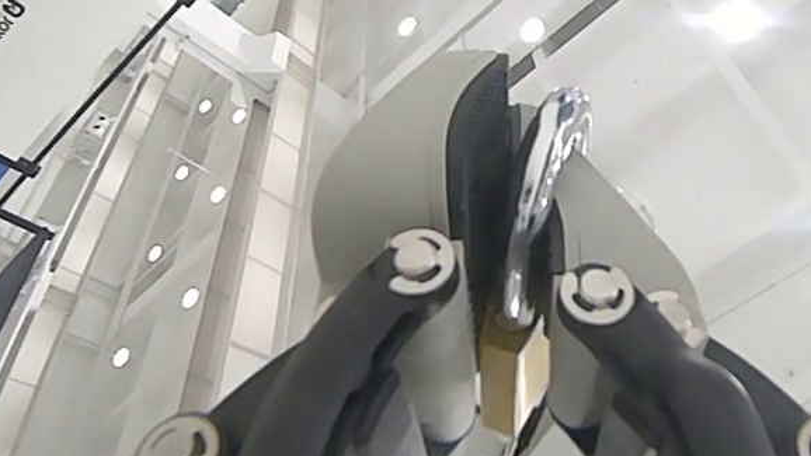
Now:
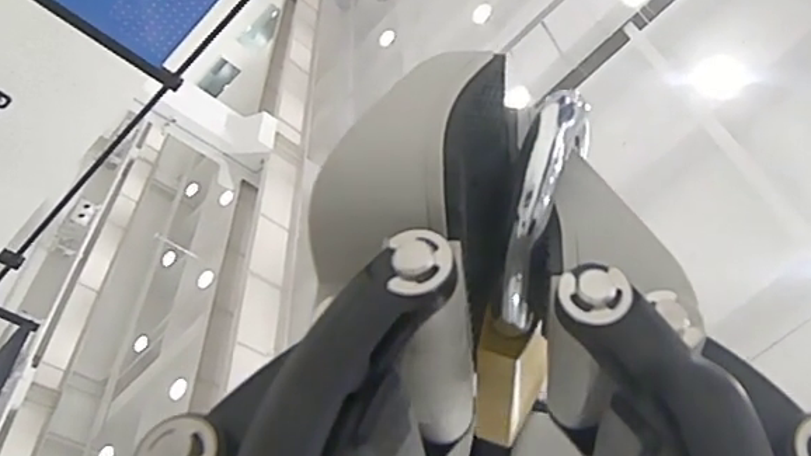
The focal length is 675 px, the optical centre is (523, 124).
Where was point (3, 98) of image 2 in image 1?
[17, 7]
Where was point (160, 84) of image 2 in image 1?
[174, 0]
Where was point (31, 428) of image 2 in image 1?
[49, 329]
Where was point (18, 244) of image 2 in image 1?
[35, 153]
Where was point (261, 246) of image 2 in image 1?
[273, 164]
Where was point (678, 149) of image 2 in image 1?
[691, 90]
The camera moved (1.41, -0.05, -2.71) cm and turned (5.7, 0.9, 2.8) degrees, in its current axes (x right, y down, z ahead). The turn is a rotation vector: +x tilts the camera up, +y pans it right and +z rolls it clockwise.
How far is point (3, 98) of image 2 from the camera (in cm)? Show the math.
Match in image 1: (17, 7)
Lens distortion: too large to triangulate
Estimated depth ≈ 322.0 cm
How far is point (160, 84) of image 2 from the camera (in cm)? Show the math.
Match in image 1: (174, 0)
Lens distortion: small
With the camera's turn undone = (174, 0) rotated by (-5.7, -0.9, -2.8) degrees = (161, 85)
Disparity in x = 161 − 160 = 1 px, too small to triangulate
Estimated depth ≈ 335.5 cm
